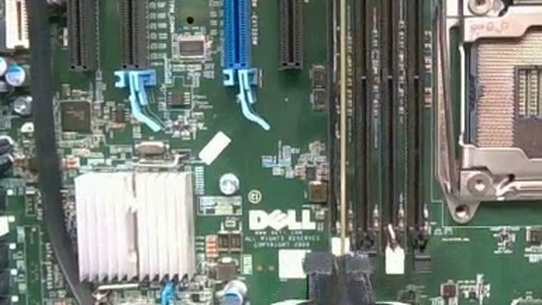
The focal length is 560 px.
| the heatsink @ <133, 214> measured width (inches) | 1.8 |
| the CPU socket @ <534, 62> to the heatsink @ <133, 214> straight line (inches) | 6.6 |
| camera-to-motherboard distance (inches) | 8.6 |
